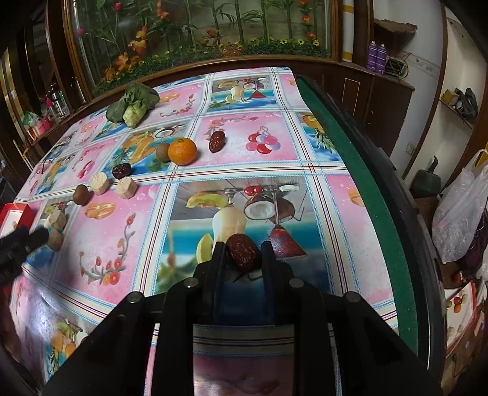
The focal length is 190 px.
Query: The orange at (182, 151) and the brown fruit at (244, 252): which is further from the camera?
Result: The orange.
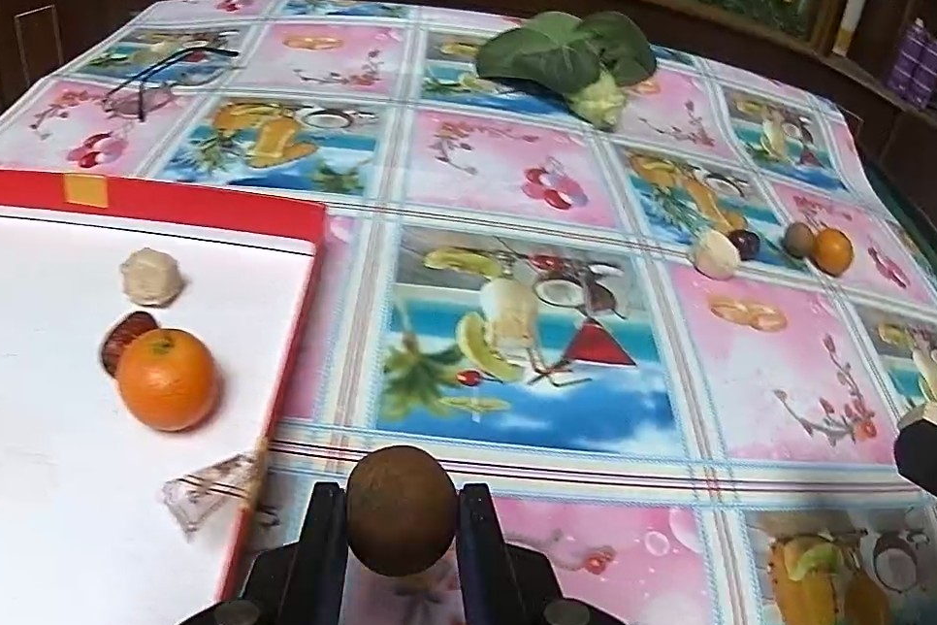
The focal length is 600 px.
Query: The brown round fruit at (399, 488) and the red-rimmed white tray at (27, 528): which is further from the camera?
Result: The red-rimmed white tray.
